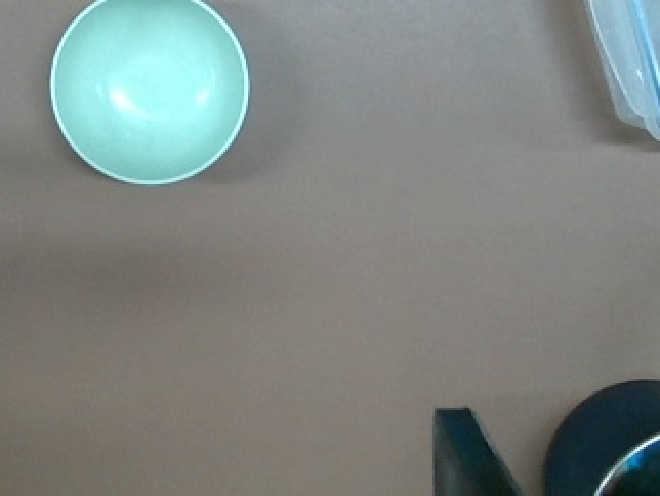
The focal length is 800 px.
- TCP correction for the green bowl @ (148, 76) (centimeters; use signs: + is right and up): -6.2, +5.2
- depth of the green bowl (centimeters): 57.0
